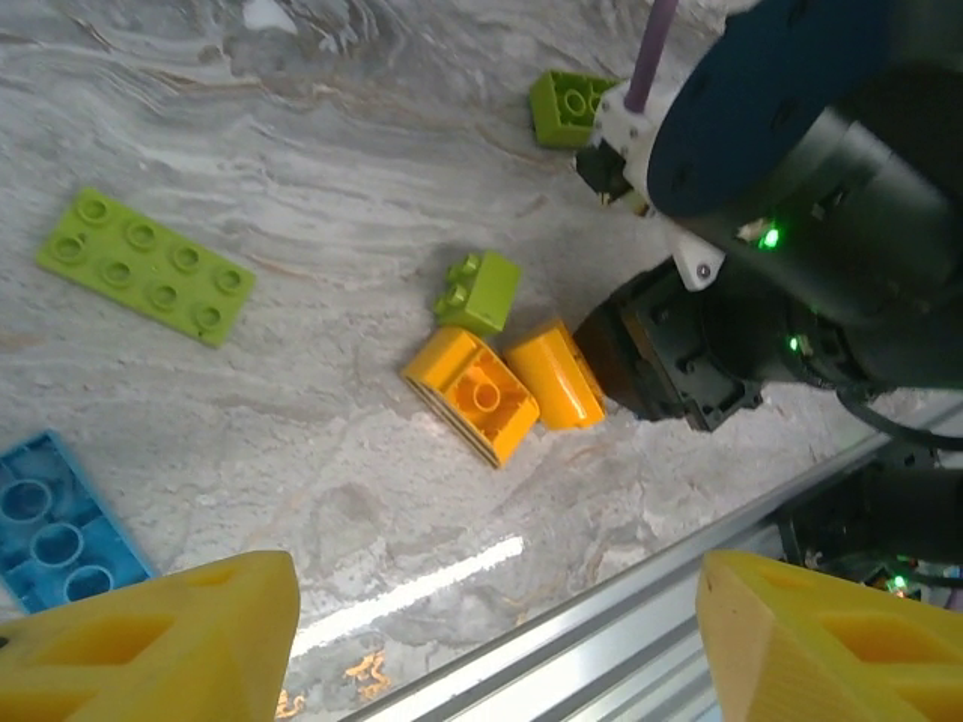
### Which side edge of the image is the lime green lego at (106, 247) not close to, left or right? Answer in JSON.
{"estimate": "right"}

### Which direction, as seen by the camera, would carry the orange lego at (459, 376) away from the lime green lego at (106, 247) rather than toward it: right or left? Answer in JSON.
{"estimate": "right"}

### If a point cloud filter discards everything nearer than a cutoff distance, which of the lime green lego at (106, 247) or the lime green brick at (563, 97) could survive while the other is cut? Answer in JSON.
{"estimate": "the lime green brick"}

